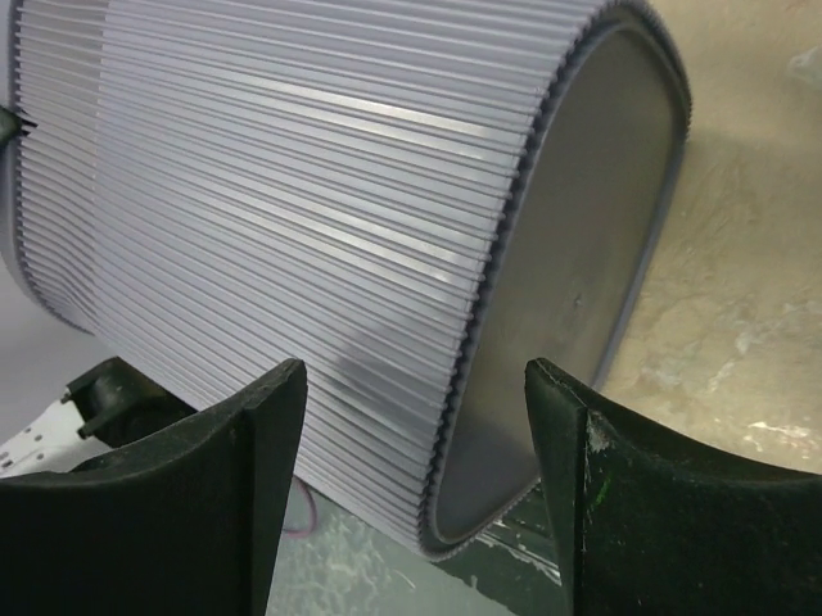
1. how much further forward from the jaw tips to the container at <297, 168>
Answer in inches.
2.2
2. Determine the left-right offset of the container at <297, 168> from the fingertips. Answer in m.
0.038 left
